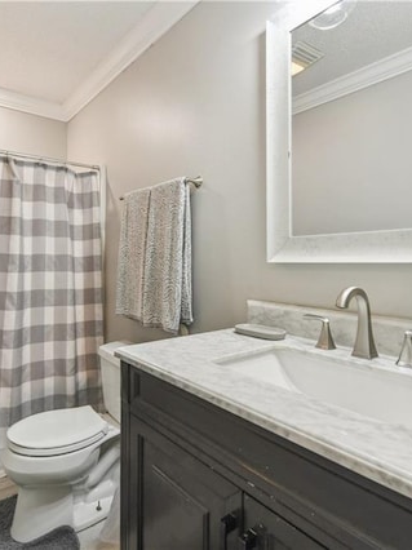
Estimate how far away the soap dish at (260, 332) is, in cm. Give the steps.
Edges: (234, 327), (286, 336)
True size ≈ 16.5 cm
Size in pixels = √((286 − 234)² + (336 − 327)²) = 53 px
Focal length ≈ 350 px
Distance from the camera = focal length × true size ÷ size in pixels = 350 × 16.5 ÷ 53 = 109.0 cm
